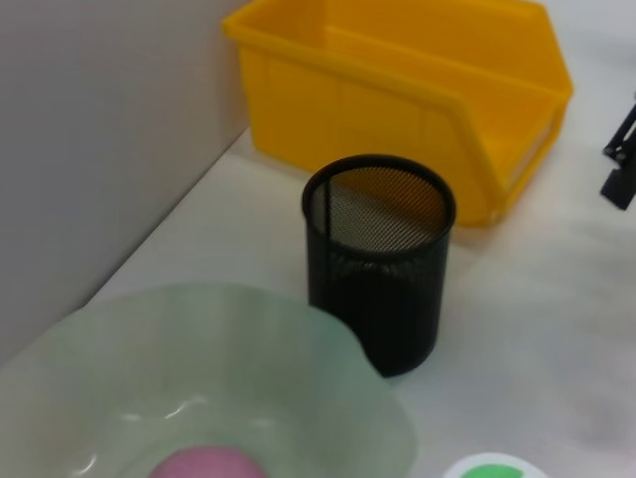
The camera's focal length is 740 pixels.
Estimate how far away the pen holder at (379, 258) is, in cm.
40.3
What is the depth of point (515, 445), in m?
0.40
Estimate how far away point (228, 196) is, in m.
0.56
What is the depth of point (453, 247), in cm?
51.8
